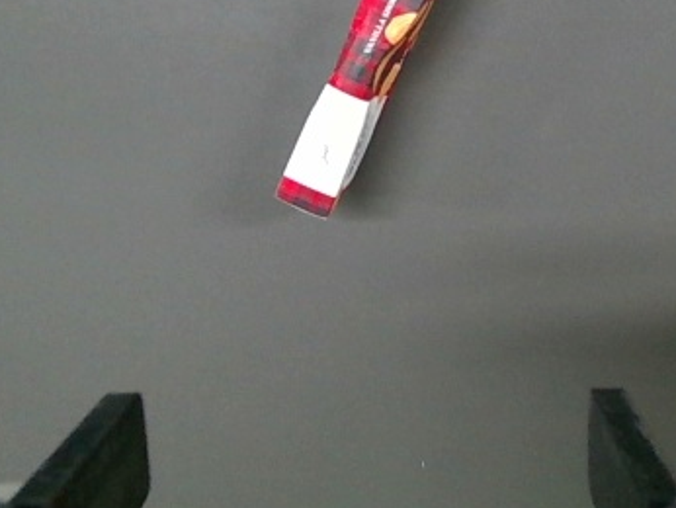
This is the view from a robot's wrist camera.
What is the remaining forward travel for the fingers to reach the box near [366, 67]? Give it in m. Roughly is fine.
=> Approx. 0.38 metres
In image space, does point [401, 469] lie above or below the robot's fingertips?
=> Below
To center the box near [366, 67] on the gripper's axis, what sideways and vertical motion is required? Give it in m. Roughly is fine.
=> Left by 0.02 metres, up by 0.05 metres
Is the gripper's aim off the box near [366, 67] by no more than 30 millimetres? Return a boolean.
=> False
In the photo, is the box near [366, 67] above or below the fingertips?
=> Above
